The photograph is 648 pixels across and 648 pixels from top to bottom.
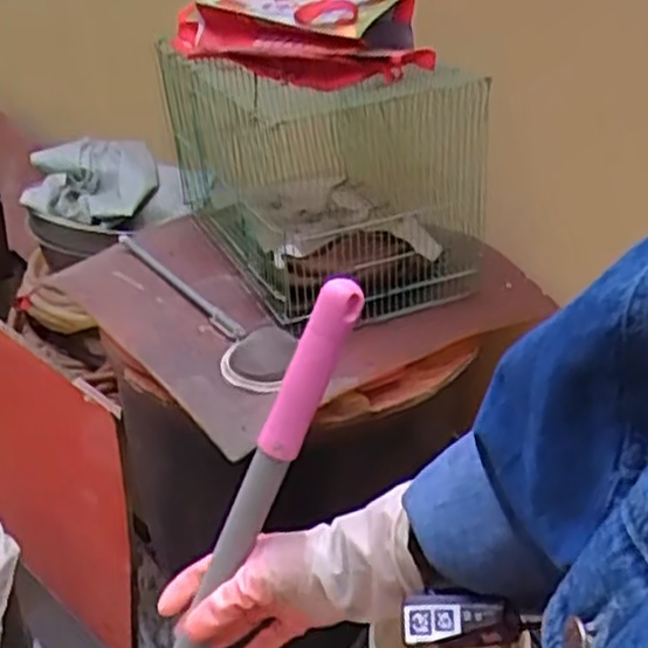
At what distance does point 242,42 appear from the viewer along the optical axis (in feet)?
4.150

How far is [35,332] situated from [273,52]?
1.086 m

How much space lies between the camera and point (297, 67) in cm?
123.8

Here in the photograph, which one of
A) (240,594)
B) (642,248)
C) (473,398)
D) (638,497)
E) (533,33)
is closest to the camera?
(638,497)

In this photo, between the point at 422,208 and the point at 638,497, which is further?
the point at 422,208

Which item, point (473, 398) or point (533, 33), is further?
point (473, 398)

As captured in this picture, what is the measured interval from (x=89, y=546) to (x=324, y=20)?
1118mm

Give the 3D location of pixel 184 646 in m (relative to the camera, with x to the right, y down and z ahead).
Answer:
(-0.105, 0.241, 0.624)

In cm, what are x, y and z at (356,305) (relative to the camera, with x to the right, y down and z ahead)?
(2.1, -1.2, 55.0)

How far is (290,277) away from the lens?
1262 mm

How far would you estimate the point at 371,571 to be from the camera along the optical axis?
0.553 meters

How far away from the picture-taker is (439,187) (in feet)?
4.192

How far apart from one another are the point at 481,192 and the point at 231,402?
1.701ft

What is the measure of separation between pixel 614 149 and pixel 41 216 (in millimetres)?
1222

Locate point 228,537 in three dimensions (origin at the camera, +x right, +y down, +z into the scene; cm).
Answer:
(-7.1, 15.8, 62.1)

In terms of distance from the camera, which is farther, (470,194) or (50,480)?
(50,480)

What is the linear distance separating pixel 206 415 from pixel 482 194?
0.561 m

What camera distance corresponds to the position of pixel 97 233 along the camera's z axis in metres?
1.893

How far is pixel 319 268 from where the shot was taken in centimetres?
125.3

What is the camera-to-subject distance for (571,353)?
0.310 meters

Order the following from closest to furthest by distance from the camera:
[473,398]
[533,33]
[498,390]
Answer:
[498,390], [533,33], [473,398]

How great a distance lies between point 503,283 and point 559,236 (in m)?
0.152

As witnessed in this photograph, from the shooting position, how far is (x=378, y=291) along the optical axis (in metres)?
1.248
